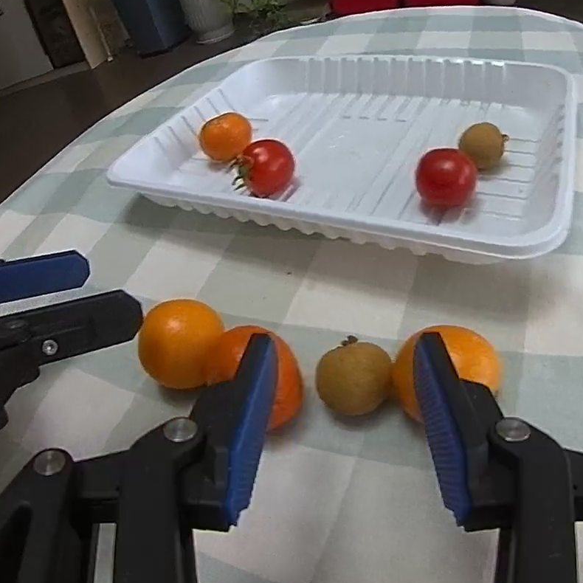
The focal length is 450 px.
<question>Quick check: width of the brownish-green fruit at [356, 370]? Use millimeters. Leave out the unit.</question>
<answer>25</answer>
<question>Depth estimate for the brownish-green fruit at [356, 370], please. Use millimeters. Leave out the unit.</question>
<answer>145</answer>
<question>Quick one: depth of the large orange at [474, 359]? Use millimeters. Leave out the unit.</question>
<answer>132</answer>
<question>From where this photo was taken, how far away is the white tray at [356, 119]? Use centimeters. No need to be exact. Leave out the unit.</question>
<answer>33</answer>
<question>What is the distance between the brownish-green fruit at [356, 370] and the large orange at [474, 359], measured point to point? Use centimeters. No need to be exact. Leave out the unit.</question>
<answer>4</answer>
